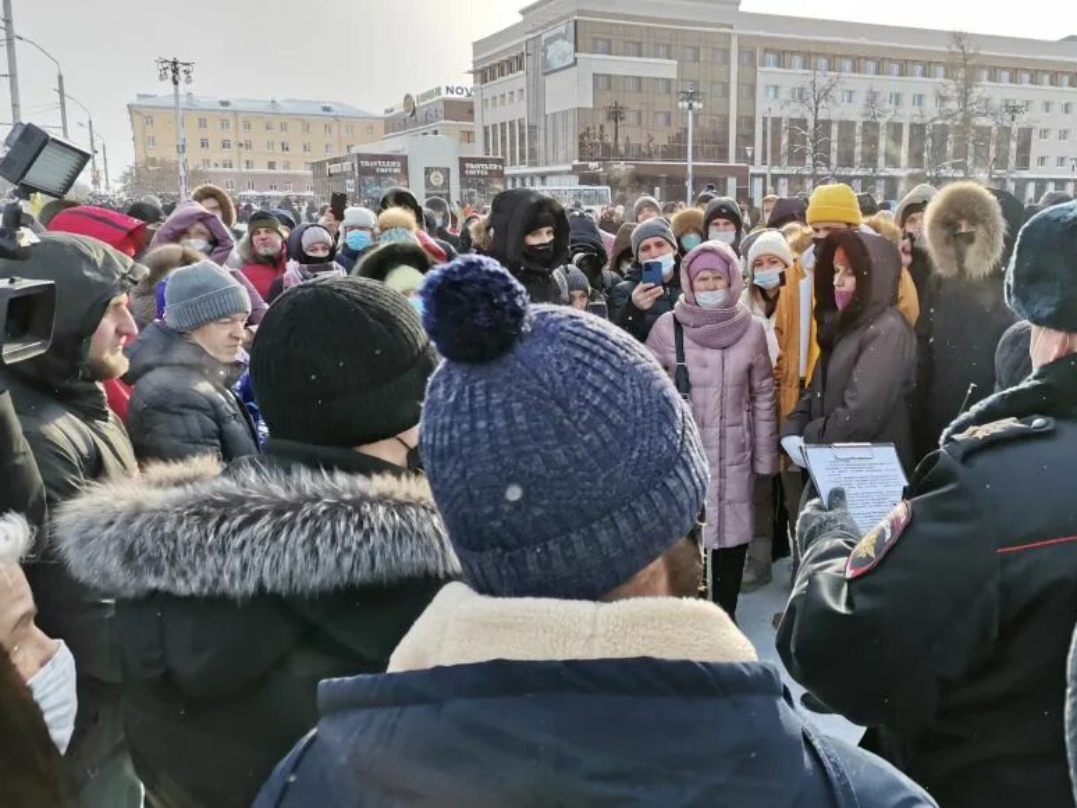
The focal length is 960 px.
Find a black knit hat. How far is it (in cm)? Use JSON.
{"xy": [347, 373], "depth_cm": 117.1}
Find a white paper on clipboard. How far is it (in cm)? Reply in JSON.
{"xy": [859, 477], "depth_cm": 167.3}
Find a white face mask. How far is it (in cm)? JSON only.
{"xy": [57, 696], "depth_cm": 100.1}
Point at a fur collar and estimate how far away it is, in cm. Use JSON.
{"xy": [252, 531], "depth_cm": 103.3}
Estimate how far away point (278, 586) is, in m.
1.03
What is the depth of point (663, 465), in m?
0.78
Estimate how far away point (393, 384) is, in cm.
119.9
